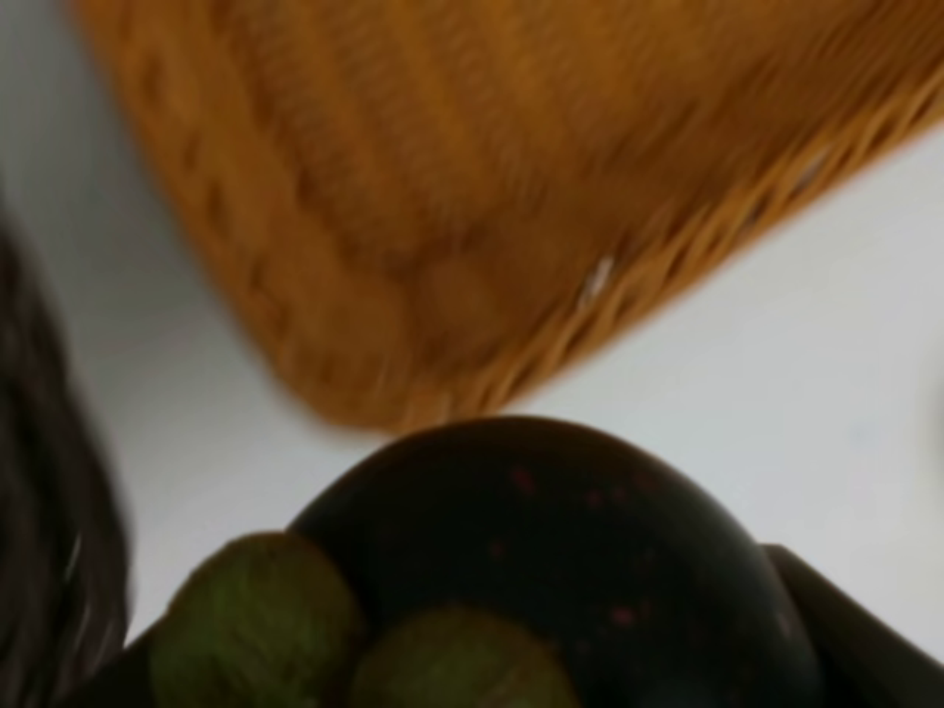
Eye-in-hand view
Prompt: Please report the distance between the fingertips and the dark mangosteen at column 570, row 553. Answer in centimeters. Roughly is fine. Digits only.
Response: 4

